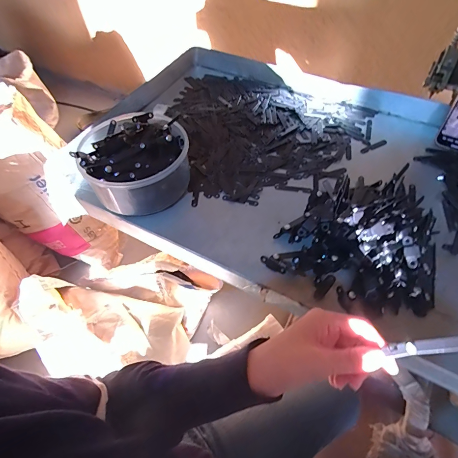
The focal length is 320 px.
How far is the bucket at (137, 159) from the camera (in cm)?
45.9
